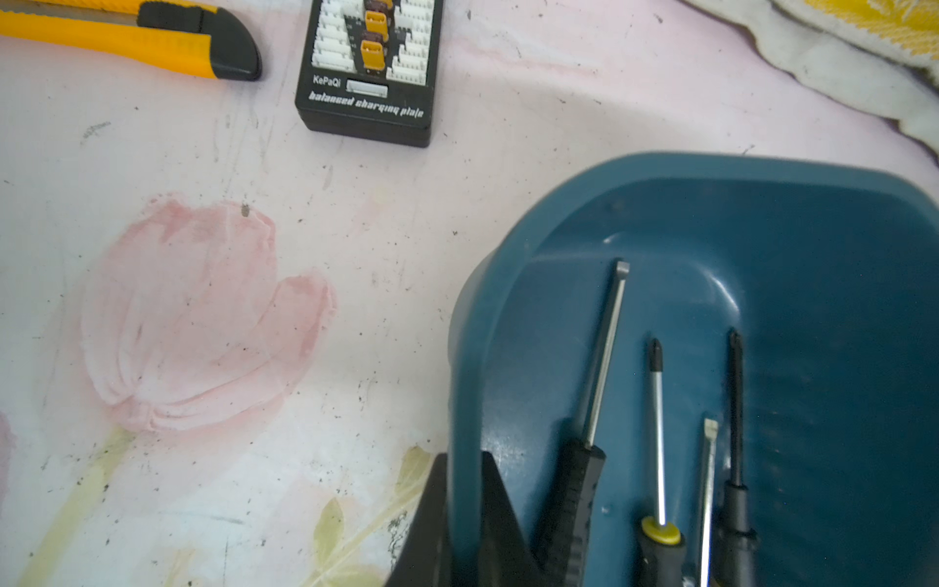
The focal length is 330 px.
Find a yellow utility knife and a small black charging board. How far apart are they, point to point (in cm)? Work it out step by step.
Yellow utility knife: at (187, 37), depth ≈ 16.1 cm
Small black charging board: at (373, 41), depth ≈ 16.5 cm
Gap across the image ≈ 9.1 cm
Depth gap = 16.5 - 16.1 = 0.4 cm
Straight-line distance = √(gap across the image² + depth gap²) = √(9.1² + 0.4²) = 9.1 cm
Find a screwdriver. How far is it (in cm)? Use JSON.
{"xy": [562, 536], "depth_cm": 14.0}
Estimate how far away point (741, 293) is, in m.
0.16
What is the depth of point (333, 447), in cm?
15.5
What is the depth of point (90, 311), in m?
0.15
